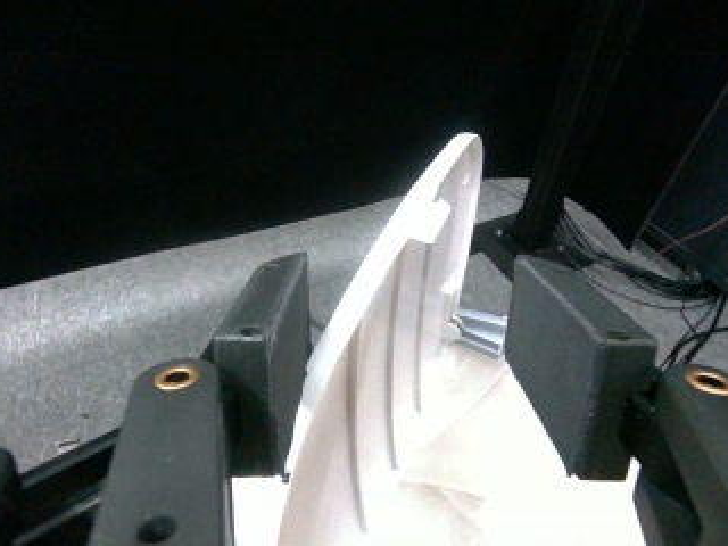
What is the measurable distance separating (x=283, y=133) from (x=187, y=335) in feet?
1.872

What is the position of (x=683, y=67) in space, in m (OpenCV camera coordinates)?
(0.666, -0.429, 1.024)

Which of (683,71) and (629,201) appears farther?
(629,201)

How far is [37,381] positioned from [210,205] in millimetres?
579

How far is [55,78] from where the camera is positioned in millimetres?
852

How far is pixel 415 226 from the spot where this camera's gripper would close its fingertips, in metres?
0.017

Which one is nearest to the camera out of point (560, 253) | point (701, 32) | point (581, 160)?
point (701, 32)

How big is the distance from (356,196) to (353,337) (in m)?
1.329

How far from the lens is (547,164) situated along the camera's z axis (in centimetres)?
137.9

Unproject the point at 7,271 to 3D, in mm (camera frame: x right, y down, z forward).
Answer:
(-762, -2, 1047)

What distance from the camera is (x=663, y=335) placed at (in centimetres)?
135.9

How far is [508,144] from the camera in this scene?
4.785 feet

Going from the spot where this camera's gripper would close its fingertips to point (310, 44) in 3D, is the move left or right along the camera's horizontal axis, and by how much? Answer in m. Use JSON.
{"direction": "left", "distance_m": 0.119}

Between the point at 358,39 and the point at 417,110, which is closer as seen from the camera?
the point at 358,39

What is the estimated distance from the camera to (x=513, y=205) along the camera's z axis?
68.67 inches

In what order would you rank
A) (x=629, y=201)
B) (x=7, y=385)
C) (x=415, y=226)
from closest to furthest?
1. (x=415, y=226)
2. (x=7, y=385)
3. (x=629, y=201)

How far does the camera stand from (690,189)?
1303 millimetres

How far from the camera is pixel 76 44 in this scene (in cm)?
83.3

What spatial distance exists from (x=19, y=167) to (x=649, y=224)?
1.590 metres

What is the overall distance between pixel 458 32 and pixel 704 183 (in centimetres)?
73.9

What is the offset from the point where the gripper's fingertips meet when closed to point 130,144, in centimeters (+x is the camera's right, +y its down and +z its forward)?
(-48.1, -26.7, 88.4)

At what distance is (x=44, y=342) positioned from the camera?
1.228 meters

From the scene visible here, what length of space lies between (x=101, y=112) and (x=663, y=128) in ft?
3.879

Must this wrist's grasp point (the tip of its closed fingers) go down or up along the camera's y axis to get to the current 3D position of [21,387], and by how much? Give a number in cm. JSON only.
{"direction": "down", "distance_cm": 26.2}

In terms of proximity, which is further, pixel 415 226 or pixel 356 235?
pixel 356 235

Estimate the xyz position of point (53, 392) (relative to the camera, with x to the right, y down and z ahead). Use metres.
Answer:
(-0.720, 0.278, 1.137)

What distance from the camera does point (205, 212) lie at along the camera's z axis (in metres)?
1.187
